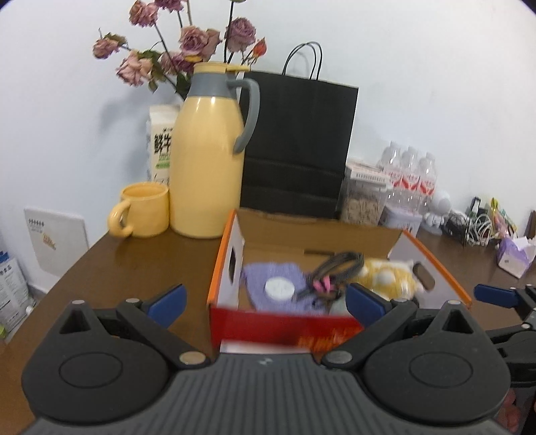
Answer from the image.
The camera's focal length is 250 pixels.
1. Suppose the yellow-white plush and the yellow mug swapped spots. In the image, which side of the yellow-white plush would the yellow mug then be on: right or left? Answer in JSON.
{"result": "right"}
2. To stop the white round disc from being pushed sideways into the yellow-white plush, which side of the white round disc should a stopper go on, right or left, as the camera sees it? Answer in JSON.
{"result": "right"}
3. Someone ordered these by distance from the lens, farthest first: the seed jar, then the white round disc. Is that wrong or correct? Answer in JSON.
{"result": "correct"}
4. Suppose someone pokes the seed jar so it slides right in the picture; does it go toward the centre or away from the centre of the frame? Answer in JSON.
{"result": "away from the centre"}
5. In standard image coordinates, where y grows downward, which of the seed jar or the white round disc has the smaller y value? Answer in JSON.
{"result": "the seed jar"}
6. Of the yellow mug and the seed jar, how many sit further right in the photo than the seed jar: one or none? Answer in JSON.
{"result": "none"}
